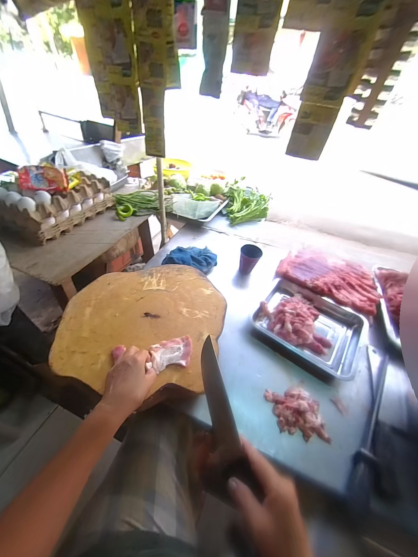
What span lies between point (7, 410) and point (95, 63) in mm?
1451

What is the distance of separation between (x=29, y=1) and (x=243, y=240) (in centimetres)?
217.9

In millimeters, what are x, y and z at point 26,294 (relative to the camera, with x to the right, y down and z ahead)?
(-1213, 114, 1367)

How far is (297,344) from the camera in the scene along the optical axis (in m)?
0.632

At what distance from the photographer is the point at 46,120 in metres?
1.583

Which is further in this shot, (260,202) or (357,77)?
(260,202)

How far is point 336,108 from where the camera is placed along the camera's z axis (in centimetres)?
48.7

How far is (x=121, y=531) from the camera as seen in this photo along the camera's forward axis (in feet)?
1.112

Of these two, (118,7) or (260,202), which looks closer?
(118,7)

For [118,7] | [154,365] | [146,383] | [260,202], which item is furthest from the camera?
[260,202]

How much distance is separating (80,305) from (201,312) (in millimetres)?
311

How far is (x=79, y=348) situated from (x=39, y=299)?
4.387 ft

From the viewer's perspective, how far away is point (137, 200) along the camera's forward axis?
0.836 meters

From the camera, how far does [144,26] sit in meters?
0.485

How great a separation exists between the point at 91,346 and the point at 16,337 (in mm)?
571

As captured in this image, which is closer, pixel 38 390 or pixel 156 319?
pixel 156 319

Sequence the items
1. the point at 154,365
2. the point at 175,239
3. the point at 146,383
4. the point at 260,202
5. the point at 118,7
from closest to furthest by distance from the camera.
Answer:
the point at 146,383, the point at 154,365, the point at 118,7, the point at 175,239, the point at 260,202

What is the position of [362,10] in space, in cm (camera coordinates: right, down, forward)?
(26.2, -45.7, 39.0)

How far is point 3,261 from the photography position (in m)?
0.487

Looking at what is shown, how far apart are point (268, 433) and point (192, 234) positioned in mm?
794

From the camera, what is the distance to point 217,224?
3.532 ft

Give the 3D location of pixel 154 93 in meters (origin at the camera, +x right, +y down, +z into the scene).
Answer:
(-0.142, -0.474, 0.561)

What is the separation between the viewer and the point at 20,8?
1.455m
